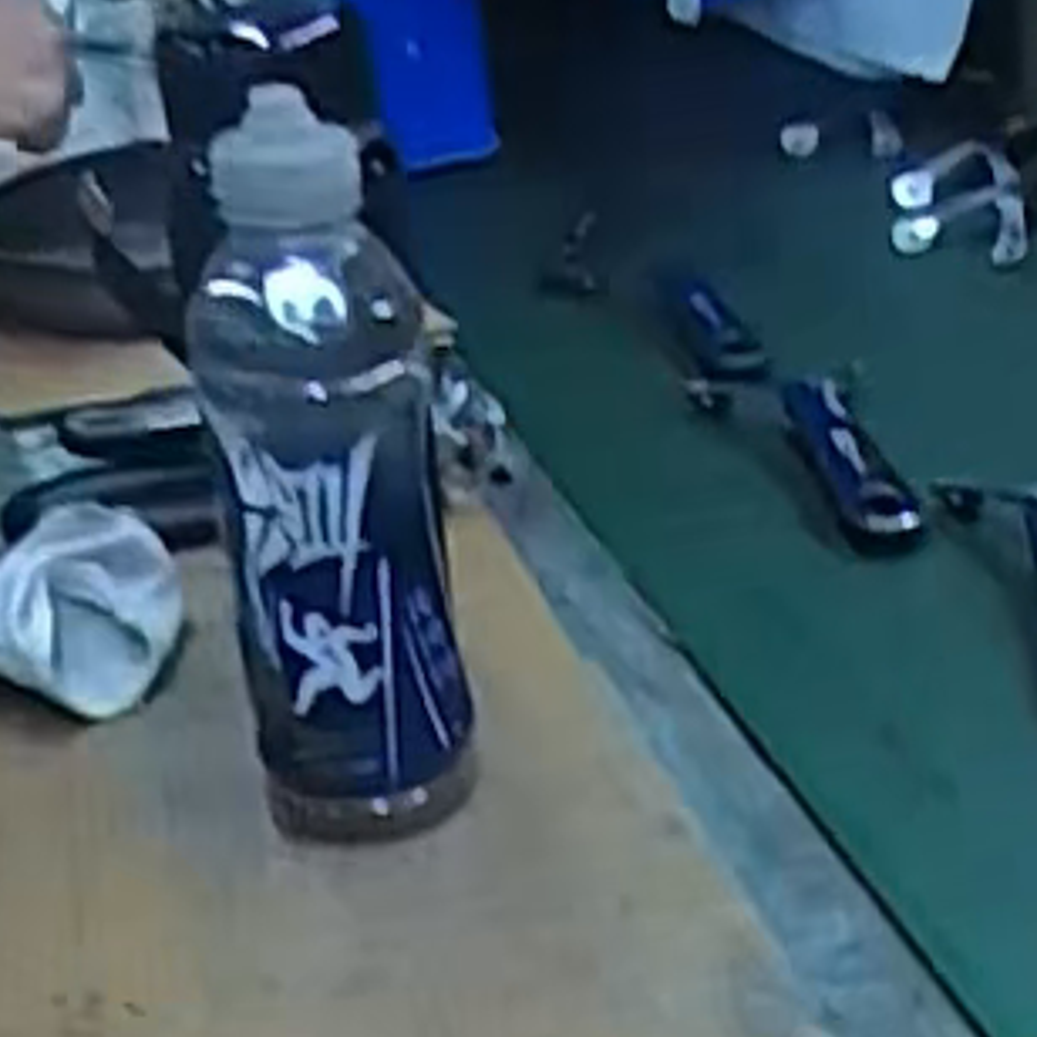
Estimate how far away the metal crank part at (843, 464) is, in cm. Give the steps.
Edge pixels: (786, 380), (905, 550)
True span ≈ 9.0 cm
Span in the image = √((905 − 786)² + (550 − 380)²) = 208 px
Focal length ≈ 1910 px
Distance from the camera = focal length × true span ÷ span in the image = 1910 × 9.0 ÷ 208 = 82.6 cm
